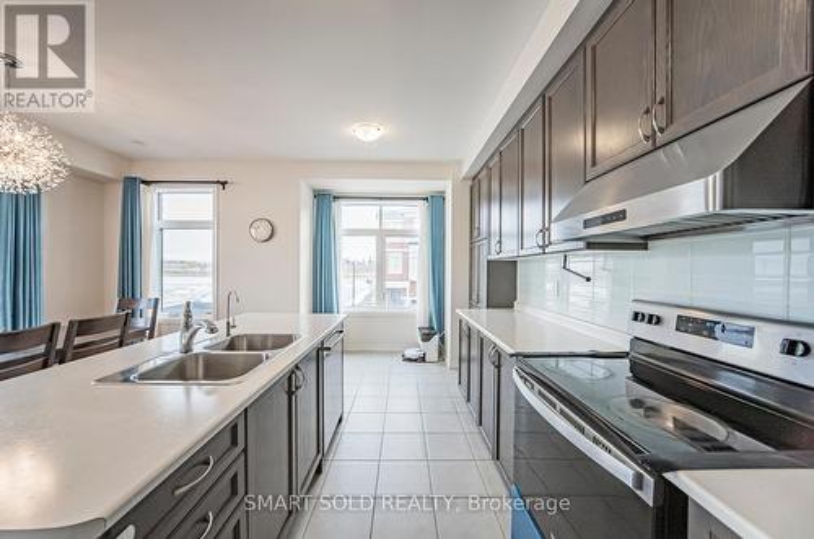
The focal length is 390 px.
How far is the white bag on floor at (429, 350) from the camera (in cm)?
543.0
